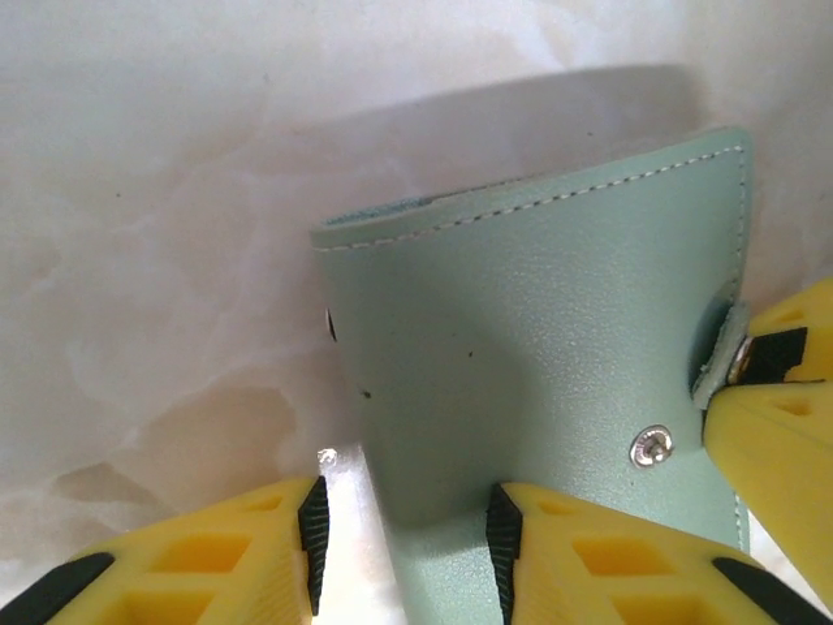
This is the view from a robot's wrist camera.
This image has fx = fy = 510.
1. I'm trying to aim at the card holder near (547, 339) — tell me the sideways and up/down shift. Use centimetres. Count right and up as positive.
2.2, 3.2
